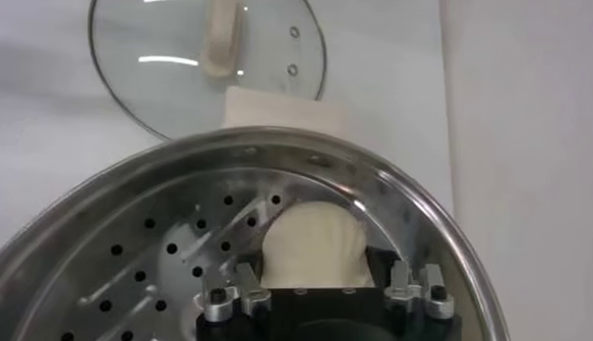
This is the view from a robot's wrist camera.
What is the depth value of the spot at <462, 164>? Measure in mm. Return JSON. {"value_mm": 488}
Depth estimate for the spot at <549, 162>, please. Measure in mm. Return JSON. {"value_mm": 372}
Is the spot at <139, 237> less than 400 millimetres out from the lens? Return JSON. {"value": true}
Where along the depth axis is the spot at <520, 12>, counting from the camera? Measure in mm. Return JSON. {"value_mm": 428}
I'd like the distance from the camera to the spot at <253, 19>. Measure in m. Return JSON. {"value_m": 0.450}
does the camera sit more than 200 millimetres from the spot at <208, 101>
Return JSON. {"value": true}
